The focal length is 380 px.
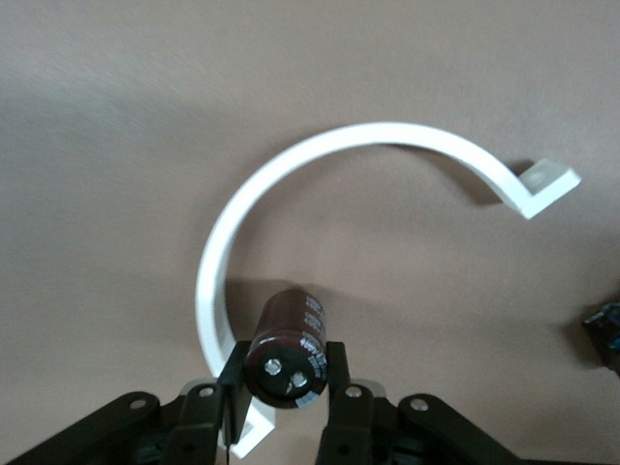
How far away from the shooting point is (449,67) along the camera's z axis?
6.38 inches

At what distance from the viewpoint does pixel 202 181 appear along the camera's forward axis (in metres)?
0.173

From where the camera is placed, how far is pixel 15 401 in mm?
200

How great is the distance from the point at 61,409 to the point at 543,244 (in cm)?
26.5

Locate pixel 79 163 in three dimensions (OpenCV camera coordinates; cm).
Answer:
(-10.7, -3.4, 17.1)

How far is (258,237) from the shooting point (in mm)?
179

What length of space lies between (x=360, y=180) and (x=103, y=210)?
0.122 m

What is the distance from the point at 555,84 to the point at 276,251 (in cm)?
14.6

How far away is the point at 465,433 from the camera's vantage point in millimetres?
98

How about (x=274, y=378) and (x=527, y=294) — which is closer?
(x=274, y=378)

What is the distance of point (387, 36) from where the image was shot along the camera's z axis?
159 millimetres

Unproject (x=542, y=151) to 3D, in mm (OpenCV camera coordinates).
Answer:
(106, -39, 171)

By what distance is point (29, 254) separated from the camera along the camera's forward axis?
0.593 feet

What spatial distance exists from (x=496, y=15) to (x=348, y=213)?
105 mm

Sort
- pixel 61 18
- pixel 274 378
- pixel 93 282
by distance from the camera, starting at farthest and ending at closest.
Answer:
1. pixel 93 282
2. pixel 61 18
3. pixel 274 378

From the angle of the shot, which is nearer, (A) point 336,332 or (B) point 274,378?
(B) point 274,378

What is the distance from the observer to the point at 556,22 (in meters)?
0.158
